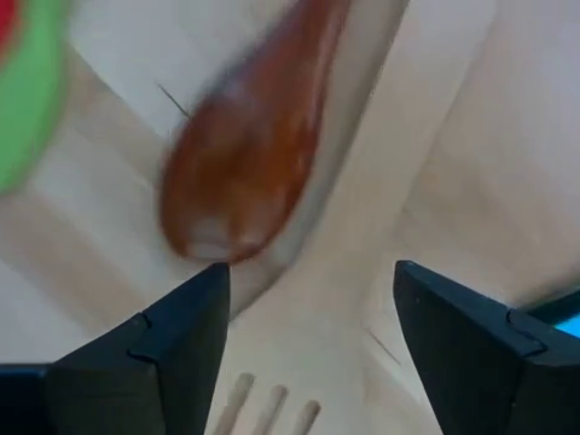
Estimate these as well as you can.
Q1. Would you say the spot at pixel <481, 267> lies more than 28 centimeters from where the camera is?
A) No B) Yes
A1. A

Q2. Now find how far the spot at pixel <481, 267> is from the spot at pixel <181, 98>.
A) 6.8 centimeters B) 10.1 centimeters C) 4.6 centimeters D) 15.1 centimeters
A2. B

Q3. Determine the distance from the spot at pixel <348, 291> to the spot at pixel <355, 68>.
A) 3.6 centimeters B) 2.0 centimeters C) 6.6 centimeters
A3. C

